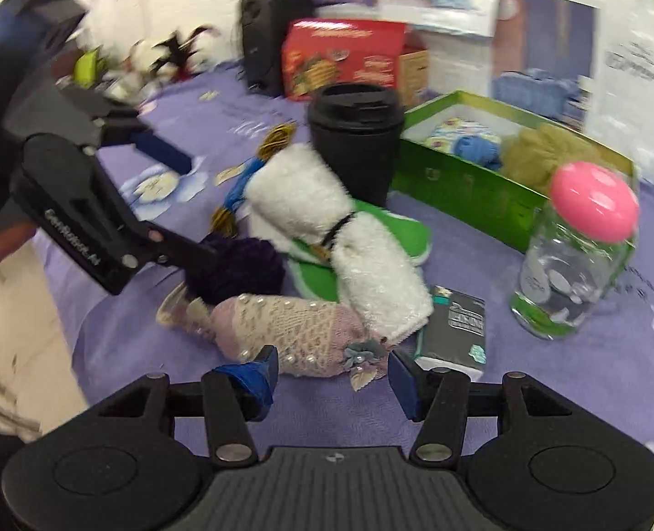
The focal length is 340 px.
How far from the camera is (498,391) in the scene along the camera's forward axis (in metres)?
0.080

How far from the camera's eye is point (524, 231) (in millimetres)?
271

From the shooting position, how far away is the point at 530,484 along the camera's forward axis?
41 millimetres

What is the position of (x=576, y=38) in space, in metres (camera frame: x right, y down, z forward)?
(0.344, -0.322, 0.296)

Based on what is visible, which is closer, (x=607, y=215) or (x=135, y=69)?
(x=607, y=215)

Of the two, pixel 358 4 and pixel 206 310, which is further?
pixel 358 4

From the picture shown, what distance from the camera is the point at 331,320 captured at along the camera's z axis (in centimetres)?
19.2

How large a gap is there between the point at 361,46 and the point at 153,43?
711 mm

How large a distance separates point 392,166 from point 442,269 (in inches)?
3.88

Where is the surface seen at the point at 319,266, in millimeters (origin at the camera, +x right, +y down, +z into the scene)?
(-5, 1, 263)

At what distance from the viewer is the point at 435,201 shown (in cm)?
33.4

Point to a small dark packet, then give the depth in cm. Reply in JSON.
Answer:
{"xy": [455, 330], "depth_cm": 20.8}

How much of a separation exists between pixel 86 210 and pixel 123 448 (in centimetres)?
11.8

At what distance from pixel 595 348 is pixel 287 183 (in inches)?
11.01

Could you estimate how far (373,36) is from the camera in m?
0.436

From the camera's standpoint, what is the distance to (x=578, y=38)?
292 mm

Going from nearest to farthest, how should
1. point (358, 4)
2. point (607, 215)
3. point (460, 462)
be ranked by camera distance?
1. point (460, 462)
2. point (607, 215)
3. point (358, 4)

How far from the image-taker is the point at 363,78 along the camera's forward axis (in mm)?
481
